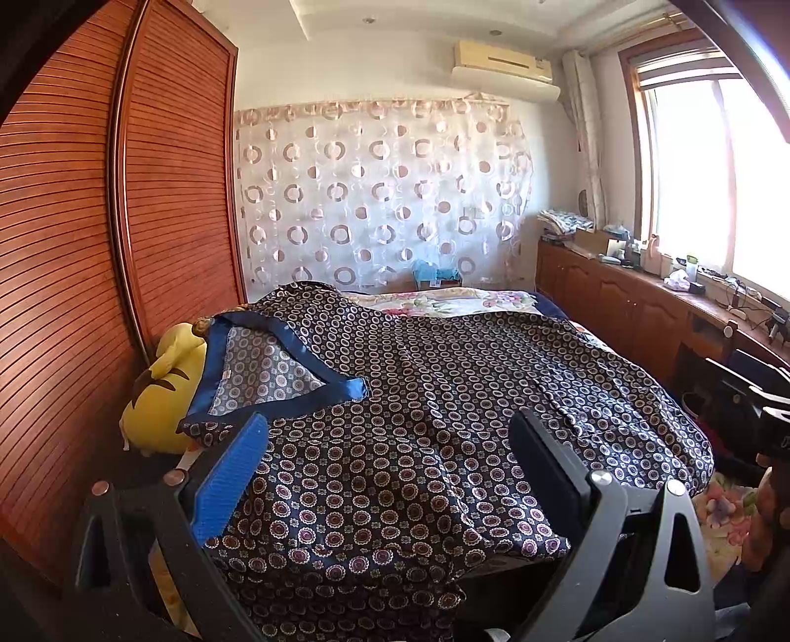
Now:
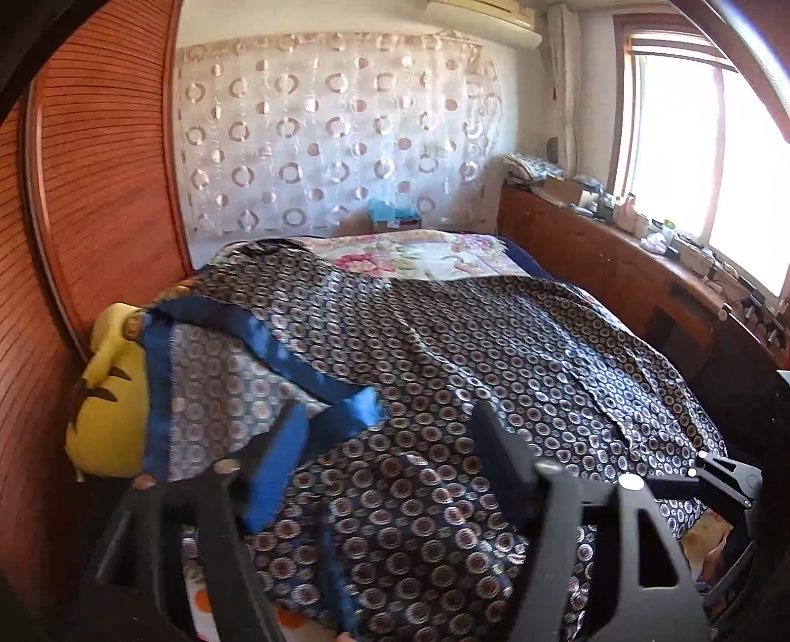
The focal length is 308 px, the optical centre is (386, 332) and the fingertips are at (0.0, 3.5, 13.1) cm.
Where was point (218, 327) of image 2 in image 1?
[262, 329]
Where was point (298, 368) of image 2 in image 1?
[312, 360]
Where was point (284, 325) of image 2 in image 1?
[307, 334]
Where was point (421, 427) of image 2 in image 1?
[389, 403]
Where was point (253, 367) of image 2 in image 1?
[280, 354]
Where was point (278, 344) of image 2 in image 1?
[301, 345]
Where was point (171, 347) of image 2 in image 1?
[228, 340]
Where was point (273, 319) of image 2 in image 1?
[300, 330]
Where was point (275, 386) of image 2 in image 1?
[293, 367]
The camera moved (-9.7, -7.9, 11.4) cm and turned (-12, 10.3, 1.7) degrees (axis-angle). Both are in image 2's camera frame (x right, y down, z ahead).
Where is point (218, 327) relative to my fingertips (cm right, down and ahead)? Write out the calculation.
Same point in image 1: (262, 329)
Lens distortion: large, but it has little effect on this depth
With the camera's turn undone = (262, 329) rotated by (12, -10.3, -1.7) degrees = (186, 265)
Disparity in y = 265 - 327 = -62 px
Pixels from centre = 265 - 332 = -67 px
Depth = (focal length × move down - pixels from centre × move ahead) / disparity = (308 × (-7.9) - (-67) × 11.4) / (-62) = (-2433.2 - (-763.8)) / (-62) = -1669.4 / (-62) = 26.9 cm
Right of the camera ≈ -16.5 cm
Down from the camera ≈ -0.4 cm
Offset = (right, down, depth) - fingertips = (-16.5, -0.4, 26.9) - (0.0, 3.5, 13.1) = (-16.5, -3.9, 13.8) cm
If I closed now, would that point be between the fingertips? no
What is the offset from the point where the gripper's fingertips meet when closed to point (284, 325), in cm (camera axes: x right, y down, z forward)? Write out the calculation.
Same point in image 1: (307, 334)
Lens distortion: small
With the camera's turn undone = (307, 334) rotated by (12, -10.3, -1.7) degrees = (241, 270)
Disparity in y = 270 - 325 = -55 px
Pixels from centre = 270 - 332 = -62 px
Depth = (focal length × move down - pixels from centre × move ahead) / disparity = (308 × (-7.9) - (-62) × 11.4) / (-55) = (-2433.2 - (-706.8)) / (-55) = -1726.4 / (-55) = 31.4 cm
Right of the camera ≈ -10.9 cm
Down from the camera ≈ -0.7 cm
Offset = (right, down, depth) - fingertips = (-10.9, -0.7, 31.4) - (0.0, 3.5, 13.1) = (-10.9, -4.2, 18.3) cm
If I closed now, would that point be between the fingertips? no
